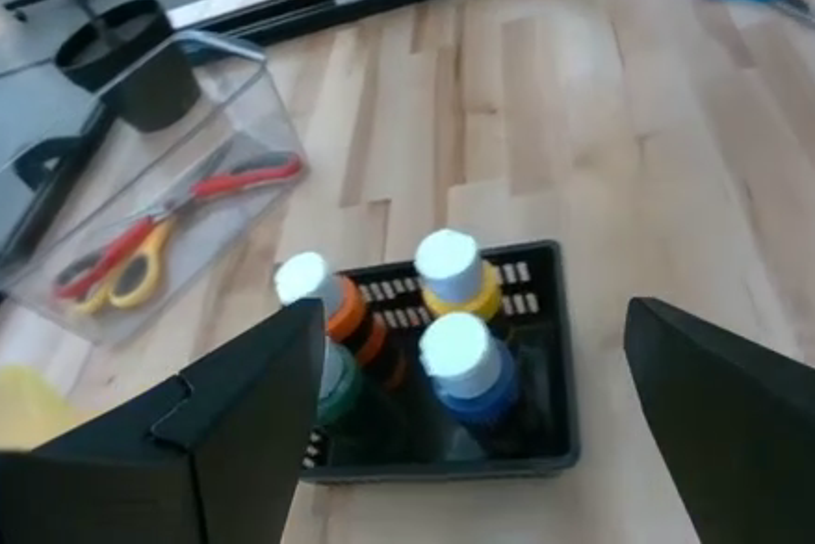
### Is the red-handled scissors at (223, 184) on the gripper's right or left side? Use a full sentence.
Measured against the claw, the red-handled scissors at (223, 184) lies left.

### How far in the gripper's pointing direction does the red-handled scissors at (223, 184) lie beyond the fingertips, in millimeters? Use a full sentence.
In the gripper's forward direction, the gap from the tips to the red-handled scissors at (223, 184) measures 327 mm.

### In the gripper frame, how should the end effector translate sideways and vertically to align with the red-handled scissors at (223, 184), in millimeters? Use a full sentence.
The alignment correction needed for the red-handled scissors at (223, 184) in the gripper's own frame is 159 mm to the left and 74 mm down.

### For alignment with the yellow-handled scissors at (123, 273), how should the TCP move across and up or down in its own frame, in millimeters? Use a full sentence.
The alignment correction needed for the yellow-handled scissors at (123, 273) in the gripper's own frame is 218 mm to the left and 123 mm down.

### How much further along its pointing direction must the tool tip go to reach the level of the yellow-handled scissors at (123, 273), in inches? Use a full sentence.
Counting only the direction the gripper points, the yellow-handled scissors at (123, 273) is ahead of the jaw tips by 10.9 in.

